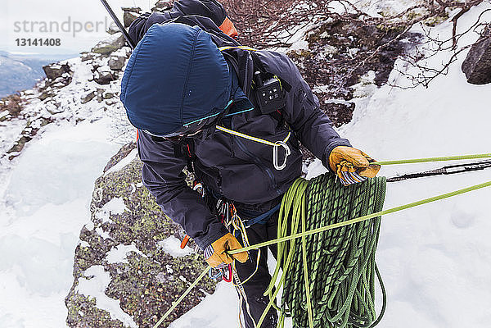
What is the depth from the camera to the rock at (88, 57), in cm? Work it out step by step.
Edges: (79, 57), (95, 54)
True size across the view ≈ 37.4 cm
Size in the image = √((95 - 79)² + (57 - 54)²) = 16 px
Focal length ≈ 320 px
Depth = focal length × true size / size in the image = 320 × 37.4 / 16 = 748.0 cm
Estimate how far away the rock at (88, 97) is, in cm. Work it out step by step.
Edges: (81, 103), (95, 93)
True size across the view ≈ 37.2 cm
Size in the image = √((95 - 81)² + (103 - 93)²) = 17 px
Depth = focal length × true size / size in the image = 320 × 37.2 / 17 = 700.2 cm
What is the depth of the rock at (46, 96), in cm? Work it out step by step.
Edges: (38, 98), (54, 92)
True size across the view ≈ 39.5 cm
Size in the image = √((54 - 38)² + (98 - 92)²) = 17 px
Depth = focal length × true size / size in the image = 320 × 39.5 / 17 = 743.5 cm
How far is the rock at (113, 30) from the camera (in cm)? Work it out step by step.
Edges: (106, 31), (120, 31)
True size across the view ≈ 35.0 cm
Size in the image = 120 - 106 = 14 px
Depth = focal length × true size / size in the image = 320 × 35.0 / 14 = 800.0 cm
